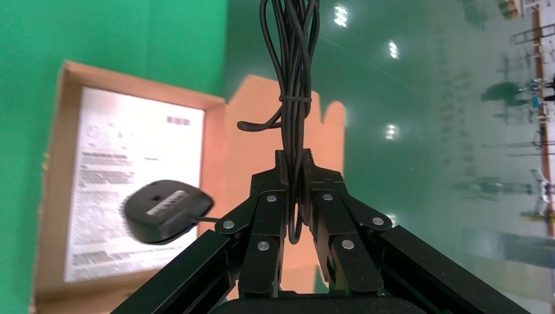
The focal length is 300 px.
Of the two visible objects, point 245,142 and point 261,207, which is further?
point 245,142

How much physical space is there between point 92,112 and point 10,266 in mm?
165

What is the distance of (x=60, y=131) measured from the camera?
30.2cm

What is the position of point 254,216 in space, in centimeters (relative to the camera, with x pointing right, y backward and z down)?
(-0.9, -11.0, 2.2)

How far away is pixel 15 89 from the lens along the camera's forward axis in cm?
28.3

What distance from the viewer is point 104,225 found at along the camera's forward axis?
32.8cm

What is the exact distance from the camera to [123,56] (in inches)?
13.81

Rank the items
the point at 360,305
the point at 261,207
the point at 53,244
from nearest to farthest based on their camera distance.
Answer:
the point at 360,305
the point at 261,207
the point at 53,244

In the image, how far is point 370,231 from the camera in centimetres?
9.9

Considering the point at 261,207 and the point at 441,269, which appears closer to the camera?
the point at 441,269

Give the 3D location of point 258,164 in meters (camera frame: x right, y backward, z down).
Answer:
(-0.031, -0.483, 0.011)

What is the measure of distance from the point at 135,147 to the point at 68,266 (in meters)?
0.141

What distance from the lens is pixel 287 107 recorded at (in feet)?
0.457

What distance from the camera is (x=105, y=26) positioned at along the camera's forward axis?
1.115 ft

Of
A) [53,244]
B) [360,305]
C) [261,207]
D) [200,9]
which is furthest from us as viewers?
[200,9]

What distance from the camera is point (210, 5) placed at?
436 mm

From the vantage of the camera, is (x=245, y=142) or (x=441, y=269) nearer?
(x=441, y=269)

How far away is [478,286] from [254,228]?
63 mm

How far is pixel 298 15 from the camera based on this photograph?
5.14 inches

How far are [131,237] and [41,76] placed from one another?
0.195m

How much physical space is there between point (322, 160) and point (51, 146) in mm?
437

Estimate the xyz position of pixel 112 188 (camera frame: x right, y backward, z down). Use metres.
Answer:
(-0.185, -0.335, 0.035)

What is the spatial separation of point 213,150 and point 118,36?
17.8 centimetres
